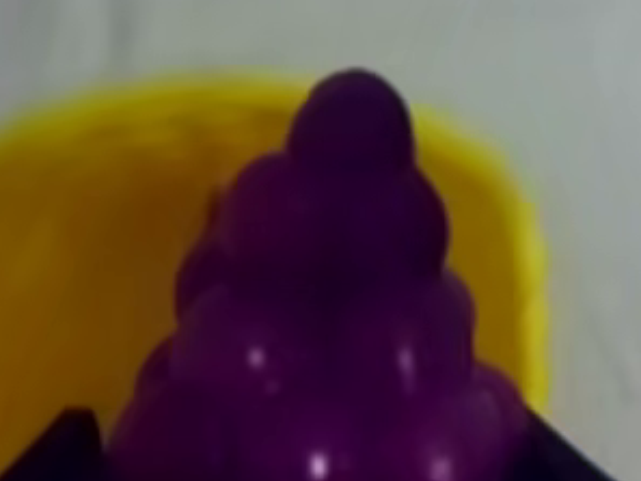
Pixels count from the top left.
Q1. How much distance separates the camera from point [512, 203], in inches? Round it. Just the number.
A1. 9

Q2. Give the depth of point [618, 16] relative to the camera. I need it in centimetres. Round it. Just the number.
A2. 33

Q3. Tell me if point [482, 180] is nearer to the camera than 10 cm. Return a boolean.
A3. False

